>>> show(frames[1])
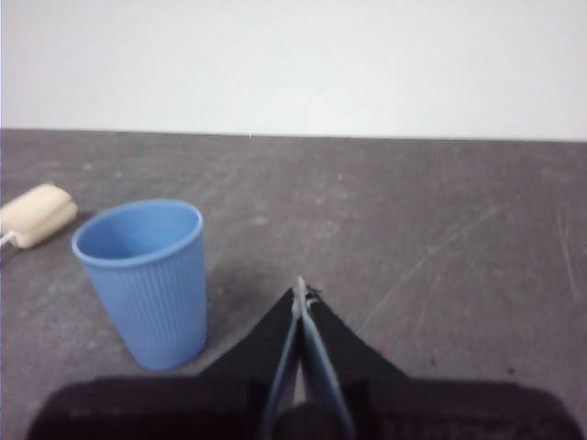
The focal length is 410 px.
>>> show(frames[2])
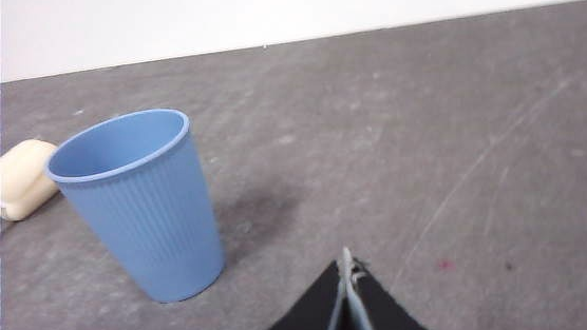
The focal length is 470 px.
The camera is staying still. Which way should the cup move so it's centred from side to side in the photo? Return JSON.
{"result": "right"}

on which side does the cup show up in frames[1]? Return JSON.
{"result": "left"}

